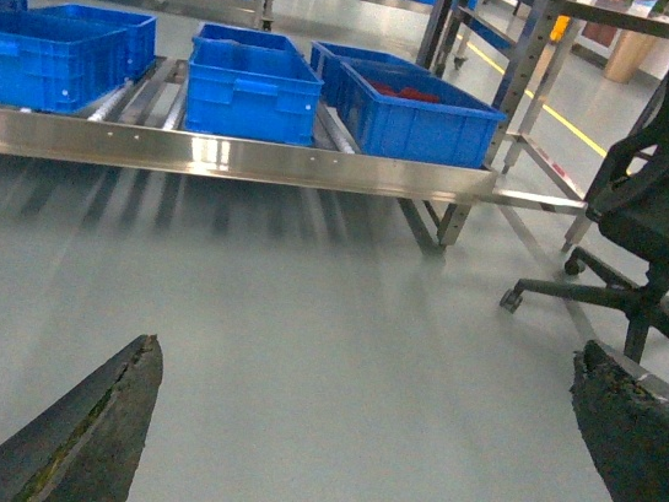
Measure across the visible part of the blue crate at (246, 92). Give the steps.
Physical span ≈ 31.7 cm
Opposite edges: (189, 84), (317, 102)
Span in the image = √((317 - 189)² + (102 - 84)²) = 129 px
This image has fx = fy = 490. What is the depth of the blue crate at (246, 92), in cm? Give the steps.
Depth = focal length · physical span / span in the image = 490 · 31.7 / 129 = 120.4 cm
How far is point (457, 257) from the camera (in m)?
1.638
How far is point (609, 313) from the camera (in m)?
1.537
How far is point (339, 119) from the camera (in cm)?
161.7
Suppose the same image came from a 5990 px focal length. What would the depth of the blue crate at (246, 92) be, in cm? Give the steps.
Depth = focal length · physical span / span in the image = 5990 · 31.7 / 129 = 1472.0 cm
